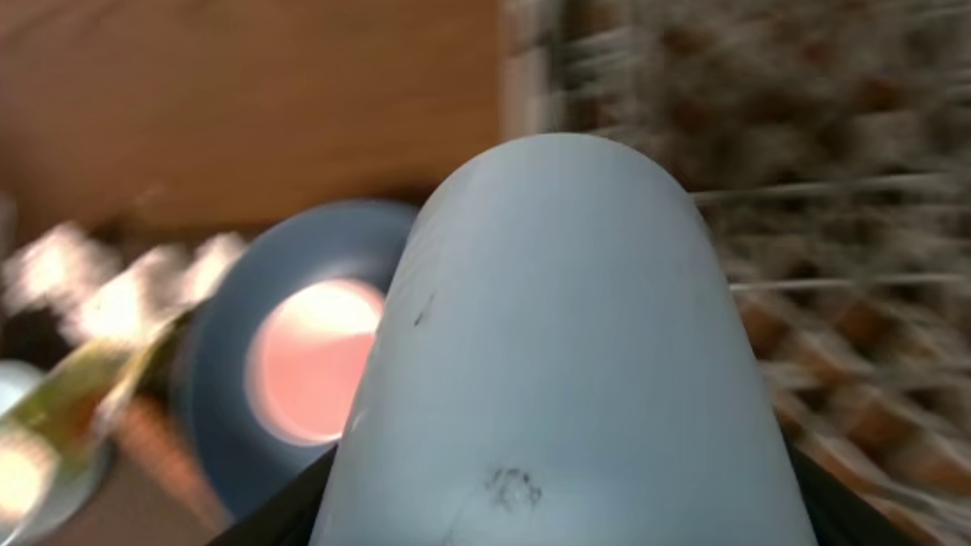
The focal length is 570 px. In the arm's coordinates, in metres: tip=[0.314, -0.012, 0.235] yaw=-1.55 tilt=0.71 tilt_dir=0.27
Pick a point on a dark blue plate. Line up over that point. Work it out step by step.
Dark blue plate: at (337, 243)
Spot straight below the gripper: (545, 489)
Error right in the image: about -0.178 m
Error up in the image: about 0.120 m
Image right, in the arm's axes = (cos(yaw), sin(yaw)) = (cos(-1.55), sin(-1.55)) = (0.021, -1.000)
Image up, in the arm's axes = (-sin(yaw), cos(yaw)) = (1.000, 0.021)
Move = error right * image right + error up * image up = -0.178 * (0.021, -1.000) + 0.120 * (1.000, 0.021) = (0.116, 0.181) m
Target = tip + move = (0.314, -0.012) + (0.116, 0.181) = (0.430, 0.169) m
Length of the move = sqrt(0.116^2 + 0.181^2) = 0.215 m
Lined up before the move (within 0.02 m)? 0.215 >= 0.02, so no
